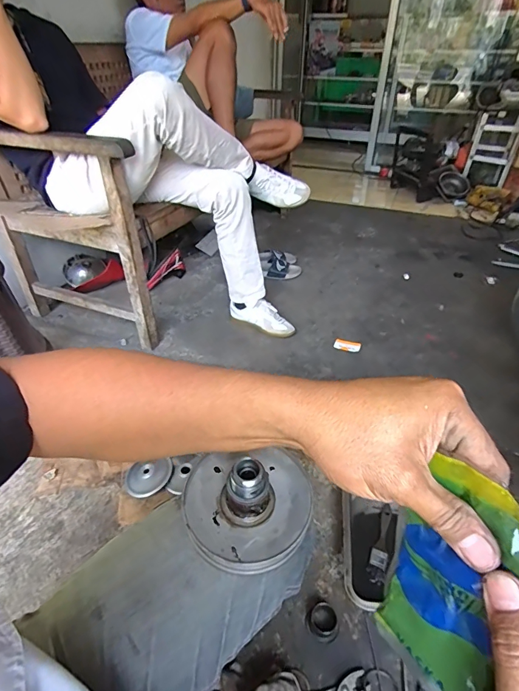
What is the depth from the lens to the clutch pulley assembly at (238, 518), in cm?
40.4
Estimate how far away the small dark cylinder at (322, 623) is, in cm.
70.8
